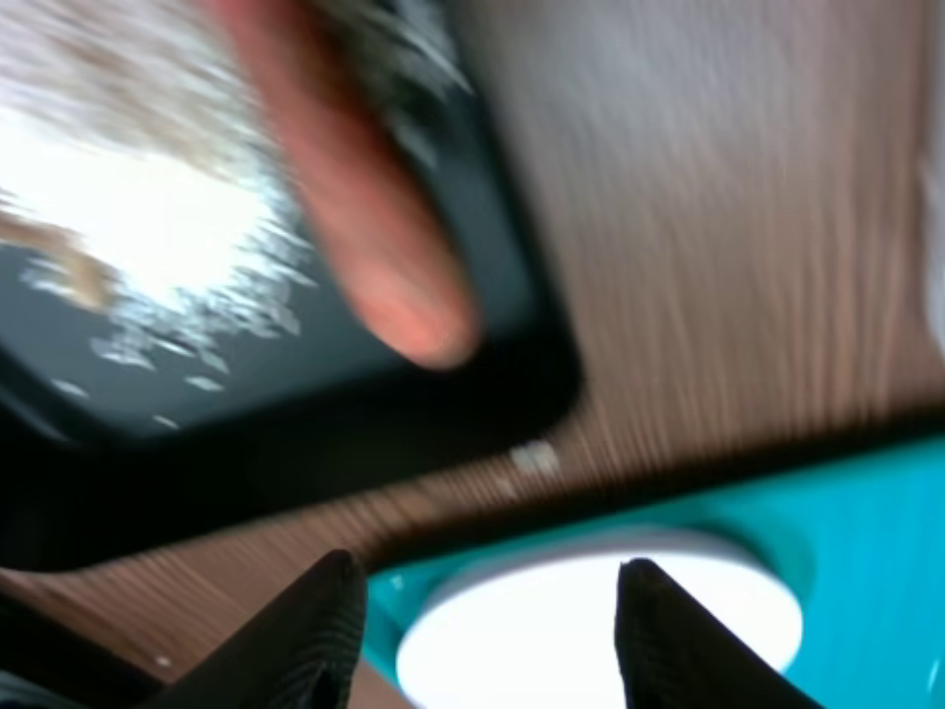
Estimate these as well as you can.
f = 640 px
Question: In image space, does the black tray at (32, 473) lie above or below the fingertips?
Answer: The black tray at (32, 473) appears above the fingertips in the 2D image.

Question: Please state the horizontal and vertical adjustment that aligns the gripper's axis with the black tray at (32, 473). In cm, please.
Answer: Shift 14.5 cm left and 5.0 cm down.

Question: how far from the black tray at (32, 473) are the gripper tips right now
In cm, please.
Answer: 18.0 cm in a straight line.

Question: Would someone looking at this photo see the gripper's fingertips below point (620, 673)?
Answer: No.

